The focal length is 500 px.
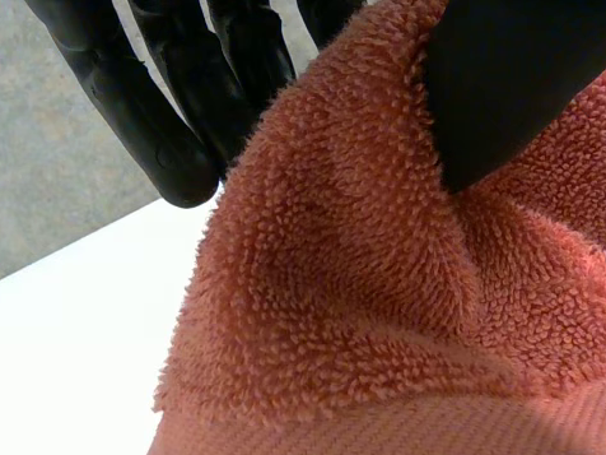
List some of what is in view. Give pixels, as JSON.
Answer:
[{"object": "towel", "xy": [409, 330]}]

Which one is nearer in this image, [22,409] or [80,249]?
[22,409]

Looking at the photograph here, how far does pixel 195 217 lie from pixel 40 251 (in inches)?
9.77

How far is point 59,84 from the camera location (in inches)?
24.65

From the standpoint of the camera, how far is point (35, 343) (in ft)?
1.60

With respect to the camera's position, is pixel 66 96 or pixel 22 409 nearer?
pixel 22 409

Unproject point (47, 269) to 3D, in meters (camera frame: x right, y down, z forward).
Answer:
(-0.330, 0.054, 0.649)

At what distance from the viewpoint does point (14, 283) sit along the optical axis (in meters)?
0.65

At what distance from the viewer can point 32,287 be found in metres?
0.62

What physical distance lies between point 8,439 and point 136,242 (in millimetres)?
280

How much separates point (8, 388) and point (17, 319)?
0.465 ft

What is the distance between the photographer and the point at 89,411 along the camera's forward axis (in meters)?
0.37

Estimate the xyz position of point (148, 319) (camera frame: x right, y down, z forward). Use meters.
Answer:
(-0.141, 0.083, 0.461)

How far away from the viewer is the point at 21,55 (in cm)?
59.8

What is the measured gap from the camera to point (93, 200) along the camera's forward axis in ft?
2.28

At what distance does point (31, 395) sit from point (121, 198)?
348 millimetres

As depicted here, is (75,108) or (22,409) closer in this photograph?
(22,409)

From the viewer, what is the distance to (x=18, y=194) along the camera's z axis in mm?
660
